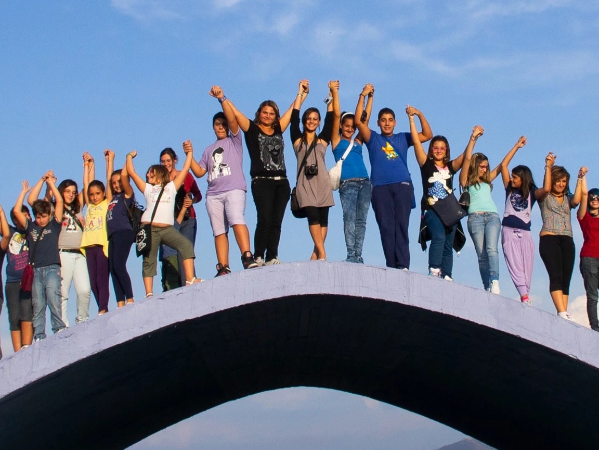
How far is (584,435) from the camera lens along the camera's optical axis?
10463 mm

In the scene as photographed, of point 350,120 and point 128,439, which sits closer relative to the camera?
point 350,120

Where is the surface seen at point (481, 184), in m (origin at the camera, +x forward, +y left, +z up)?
(9.82, -1.95, 0.44)

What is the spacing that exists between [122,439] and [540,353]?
643 cm

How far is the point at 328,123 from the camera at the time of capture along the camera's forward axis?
9.40 meters

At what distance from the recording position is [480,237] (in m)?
9.61

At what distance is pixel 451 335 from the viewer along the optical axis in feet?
30.0

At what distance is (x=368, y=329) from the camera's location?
9.91m

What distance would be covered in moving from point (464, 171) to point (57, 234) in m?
4.35

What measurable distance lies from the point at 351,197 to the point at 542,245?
6.79 feet

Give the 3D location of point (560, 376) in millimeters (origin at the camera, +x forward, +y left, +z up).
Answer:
(9018, -2573, -1487)

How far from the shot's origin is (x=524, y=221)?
965 cm

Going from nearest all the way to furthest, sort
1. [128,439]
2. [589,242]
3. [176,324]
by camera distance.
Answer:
[176,324]
[589,242]
[128,439]

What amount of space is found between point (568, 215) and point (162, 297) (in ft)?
14.5

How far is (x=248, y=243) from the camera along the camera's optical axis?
8.85m

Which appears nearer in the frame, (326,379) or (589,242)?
(589,242)

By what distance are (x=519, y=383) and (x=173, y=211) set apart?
13.7ft

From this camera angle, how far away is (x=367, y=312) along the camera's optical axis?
9.12 m

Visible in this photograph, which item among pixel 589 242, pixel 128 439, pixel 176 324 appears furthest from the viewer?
pixel 128 439

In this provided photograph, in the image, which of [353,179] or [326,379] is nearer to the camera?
[353,179]

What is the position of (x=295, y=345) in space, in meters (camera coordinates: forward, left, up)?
(11.27, 0.05, -1.49)

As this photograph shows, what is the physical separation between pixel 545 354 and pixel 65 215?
519cm

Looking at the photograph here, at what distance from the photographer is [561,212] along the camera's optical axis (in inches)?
380
